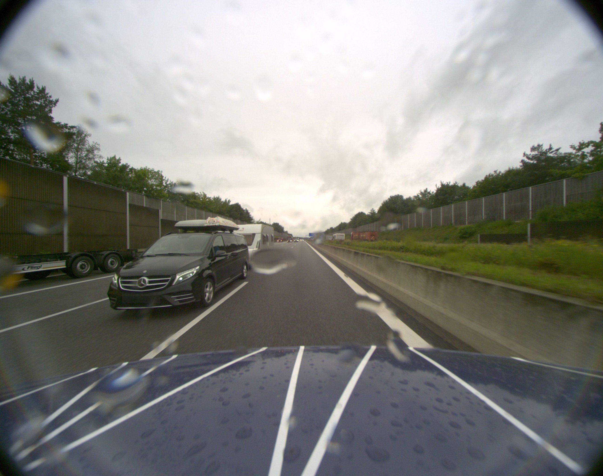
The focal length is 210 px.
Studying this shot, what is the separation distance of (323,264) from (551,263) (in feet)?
33.3

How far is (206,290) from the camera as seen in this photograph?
16.2 ft

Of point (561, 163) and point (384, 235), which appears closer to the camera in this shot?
point (561, 163)

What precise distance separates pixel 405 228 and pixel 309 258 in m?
61.2

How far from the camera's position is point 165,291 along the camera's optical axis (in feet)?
13.7

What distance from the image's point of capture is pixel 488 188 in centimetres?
3884

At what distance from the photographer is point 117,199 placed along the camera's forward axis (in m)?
18.1

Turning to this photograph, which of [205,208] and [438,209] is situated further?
[205,208]

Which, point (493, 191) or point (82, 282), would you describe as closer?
point (82, 282)

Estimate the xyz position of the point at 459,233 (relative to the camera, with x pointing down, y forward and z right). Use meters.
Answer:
(-1.29, 38.43, 28.48)

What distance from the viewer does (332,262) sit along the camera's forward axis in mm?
14277

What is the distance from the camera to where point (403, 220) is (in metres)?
71.2

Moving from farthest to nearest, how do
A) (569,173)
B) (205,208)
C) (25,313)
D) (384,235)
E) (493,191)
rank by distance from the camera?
(384,235) > (205,208) > (493,191) > (569,173) > (25,313)

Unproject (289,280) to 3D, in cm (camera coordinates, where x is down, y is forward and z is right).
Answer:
(161, 846, -53)

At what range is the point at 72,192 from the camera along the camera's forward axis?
48.2 ft

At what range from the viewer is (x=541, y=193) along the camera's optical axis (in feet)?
98.2

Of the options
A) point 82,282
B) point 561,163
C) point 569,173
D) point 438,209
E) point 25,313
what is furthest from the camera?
point 438,209

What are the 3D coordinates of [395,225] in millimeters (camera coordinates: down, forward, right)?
(-5605, 78273, 34139)

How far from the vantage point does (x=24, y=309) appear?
5760 mm

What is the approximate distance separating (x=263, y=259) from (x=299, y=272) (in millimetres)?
2469

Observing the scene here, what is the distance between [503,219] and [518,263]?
4266 centimetres

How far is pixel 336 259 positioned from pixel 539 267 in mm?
10748

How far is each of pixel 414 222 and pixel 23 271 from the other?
236ft
